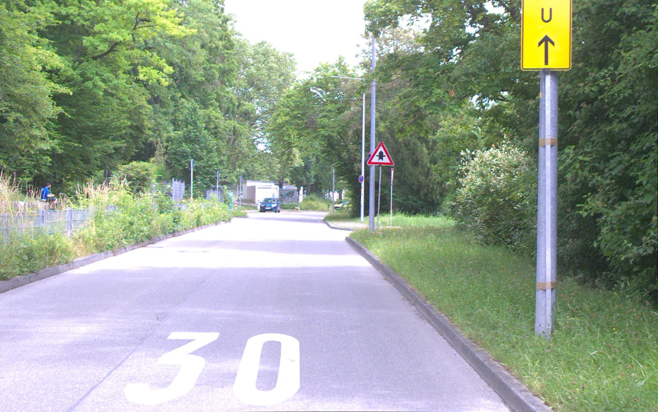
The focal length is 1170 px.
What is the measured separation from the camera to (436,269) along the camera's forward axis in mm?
17540

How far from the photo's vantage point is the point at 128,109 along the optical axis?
5549 centimetres

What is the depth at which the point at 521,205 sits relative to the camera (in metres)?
23.2

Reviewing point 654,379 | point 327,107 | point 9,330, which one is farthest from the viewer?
point 327,107

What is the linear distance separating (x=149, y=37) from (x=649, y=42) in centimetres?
4574

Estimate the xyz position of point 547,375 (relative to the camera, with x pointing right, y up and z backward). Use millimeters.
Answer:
(1557, -1209, -8268)

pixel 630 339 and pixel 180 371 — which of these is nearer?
pixel 630 339

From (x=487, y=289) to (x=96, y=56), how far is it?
49843 mm

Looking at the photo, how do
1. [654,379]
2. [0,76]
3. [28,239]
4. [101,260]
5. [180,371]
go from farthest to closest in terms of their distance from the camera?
[0,76] > [101,260] > [28,239] > [180,371] > [654,379]

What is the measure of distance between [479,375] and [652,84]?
3.36 meters

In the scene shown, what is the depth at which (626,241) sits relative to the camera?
38.8 ft

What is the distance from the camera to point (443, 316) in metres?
12.9

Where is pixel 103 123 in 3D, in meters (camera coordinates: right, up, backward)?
(-9.81, 3.41, -51.64)

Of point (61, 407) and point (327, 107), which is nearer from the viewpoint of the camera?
point (61, 407)

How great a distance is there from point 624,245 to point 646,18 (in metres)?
2.56

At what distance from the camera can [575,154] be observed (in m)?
12.1

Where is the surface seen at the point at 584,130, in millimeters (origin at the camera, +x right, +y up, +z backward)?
(2883, 787, -13114)

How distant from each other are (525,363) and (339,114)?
227 feet

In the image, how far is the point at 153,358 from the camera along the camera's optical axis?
404 inches

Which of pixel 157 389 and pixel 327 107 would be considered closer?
pixel 157 389

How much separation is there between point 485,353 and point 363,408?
2.16 meters

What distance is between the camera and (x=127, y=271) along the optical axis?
2035 centimetres

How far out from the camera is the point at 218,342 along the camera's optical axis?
1142cm
